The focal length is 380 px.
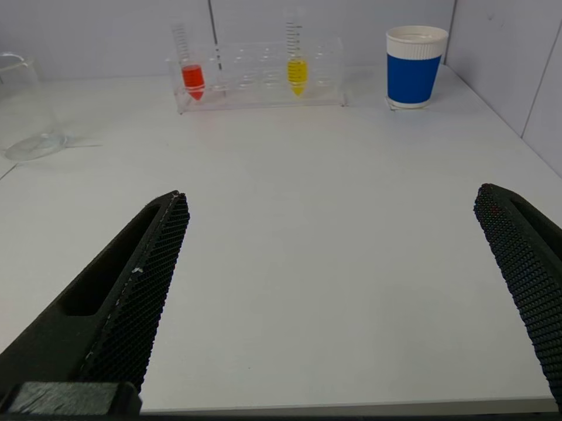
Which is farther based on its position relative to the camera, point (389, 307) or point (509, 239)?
point (389, 307)

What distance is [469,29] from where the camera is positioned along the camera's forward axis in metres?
0.56

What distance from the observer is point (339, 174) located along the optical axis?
15.55 inches

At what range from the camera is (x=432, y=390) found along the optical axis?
0.679 feet

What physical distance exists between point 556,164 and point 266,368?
352 mm

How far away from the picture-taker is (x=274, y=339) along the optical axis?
0.801ft

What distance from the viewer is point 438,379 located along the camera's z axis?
21.2cm

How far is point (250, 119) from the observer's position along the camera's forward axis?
0.52m

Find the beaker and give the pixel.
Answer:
(12, 105)

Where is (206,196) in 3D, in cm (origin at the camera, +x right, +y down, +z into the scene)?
(-7.2, -1.4, 38.0)

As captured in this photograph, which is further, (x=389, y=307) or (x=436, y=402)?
(x=389, y=307)

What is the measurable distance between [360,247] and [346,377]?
0.371 feet

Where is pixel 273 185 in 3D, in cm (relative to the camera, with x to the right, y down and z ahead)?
(-0.7, -2.6, 38.7)

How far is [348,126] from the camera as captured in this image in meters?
0.48

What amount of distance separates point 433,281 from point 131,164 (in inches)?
13.63

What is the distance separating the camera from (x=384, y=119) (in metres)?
0.49

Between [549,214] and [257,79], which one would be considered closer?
[549,214]

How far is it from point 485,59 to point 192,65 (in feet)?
1.34
